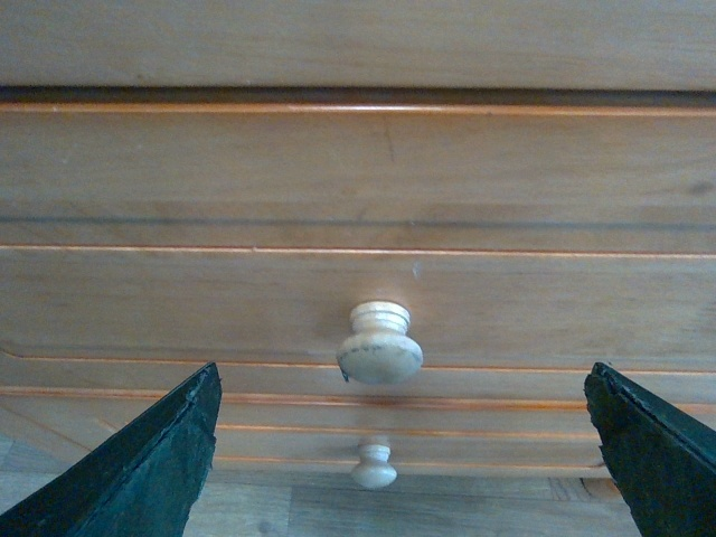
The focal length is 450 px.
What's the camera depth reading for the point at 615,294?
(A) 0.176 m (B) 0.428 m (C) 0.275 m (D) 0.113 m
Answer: D
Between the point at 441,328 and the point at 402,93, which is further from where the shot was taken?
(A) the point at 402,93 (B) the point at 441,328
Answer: B
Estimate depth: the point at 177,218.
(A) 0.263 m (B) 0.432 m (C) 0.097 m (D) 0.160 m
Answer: C
